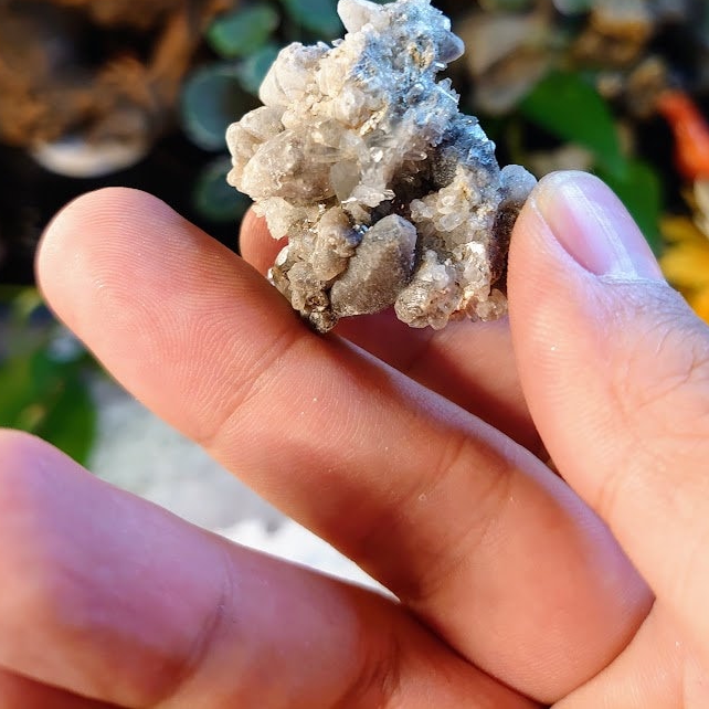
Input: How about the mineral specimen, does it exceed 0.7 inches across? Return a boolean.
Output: true
